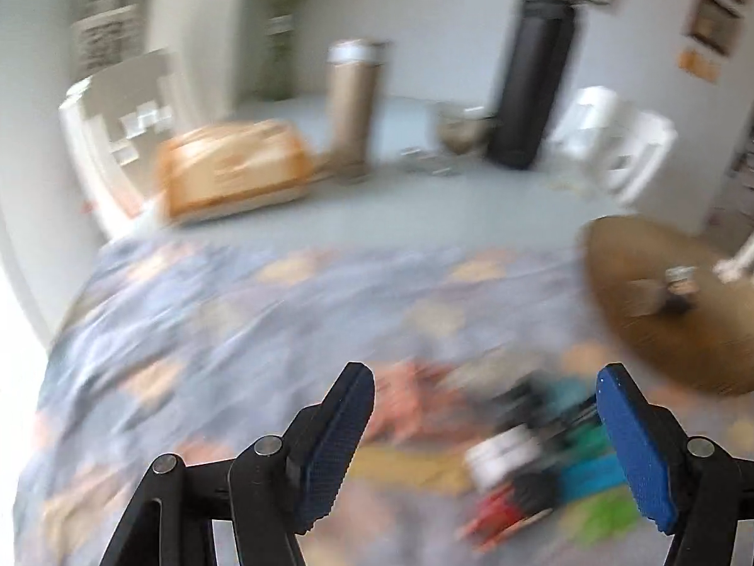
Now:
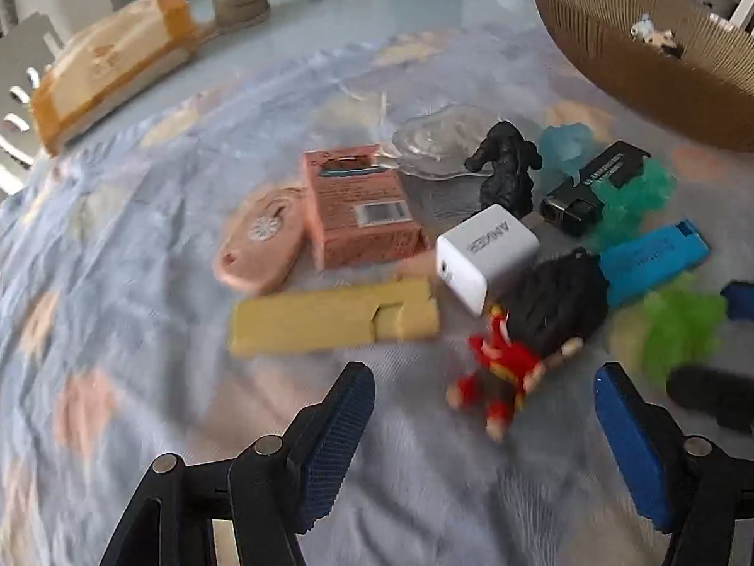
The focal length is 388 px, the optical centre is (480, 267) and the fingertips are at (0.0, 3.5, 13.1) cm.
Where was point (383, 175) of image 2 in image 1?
[448, 394]
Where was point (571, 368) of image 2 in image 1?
[535, 528]
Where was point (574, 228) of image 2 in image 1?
[557, 448]
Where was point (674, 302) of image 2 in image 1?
[608, 503]
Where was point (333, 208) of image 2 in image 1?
[412, 410]
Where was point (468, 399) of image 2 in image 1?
[473, 530]
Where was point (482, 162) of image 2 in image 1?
[509, 397]
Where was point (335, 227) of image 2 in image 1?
[410, 424]
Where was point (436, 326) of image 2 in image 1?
[463, 489]
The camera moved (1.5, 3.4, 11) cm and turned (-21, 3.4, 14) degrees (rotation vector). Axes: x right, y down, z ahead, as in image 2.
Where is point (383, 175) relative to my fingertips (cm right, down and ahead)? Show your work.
Match in image 1: (448, 394)
Lens distortion: too large to triangulate
Estimated depth: about 15.8 cm
Right of the camera: about -4.1 cm
Down from the camera: about -3.9 cm
Offset = (right, down, depth) - fingertips = (-4.1, -3.9, 15.8) - (0.0, 3.5, 13.1) = (-4.1, -7.4, 2.7) cm
Would the fingertips close on that exact spot? no
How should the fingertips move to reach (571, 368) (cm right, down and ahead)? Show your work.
Match in image 1: (535, 528)
Lens distortion: too large to triangulate
Estimated depth: about 13.8 cm
Right of the camera: about 3.4 cm
Down from the camera: about 3.8 cm
Offset = (right, down, depth) - fingertips = (3.4, 3.8, 13.8) - (0.0, 3.5, 13.1) = (3.4, 0.3, 0.7) cm
Would the fingertips close on that exact spot? maybe
